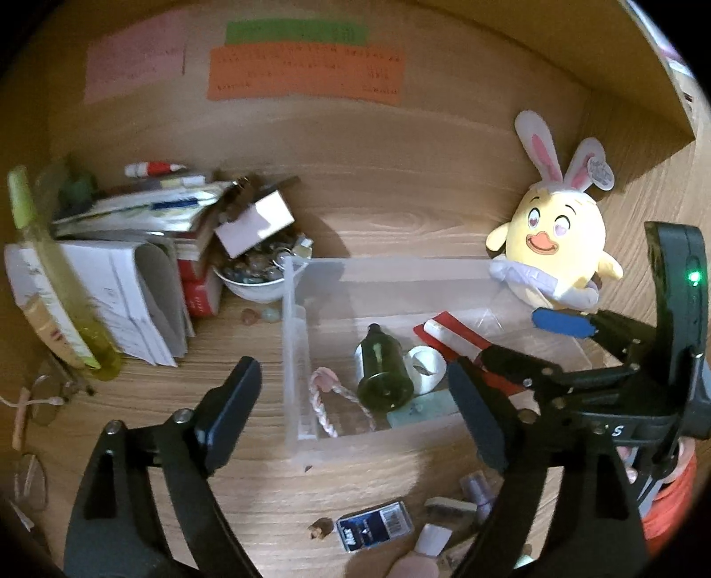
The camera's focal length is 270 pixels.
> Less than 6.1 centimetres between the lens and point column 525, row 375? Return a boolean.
false
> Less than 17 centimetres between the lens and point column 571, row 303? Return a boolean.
false
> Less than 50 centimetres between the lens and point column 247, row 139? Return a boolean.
true
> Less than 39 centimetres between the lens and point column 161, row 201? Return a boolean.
true
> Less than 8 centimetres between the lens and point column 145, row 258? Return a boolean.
false
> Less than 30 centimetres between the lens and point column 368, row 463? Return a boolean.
true
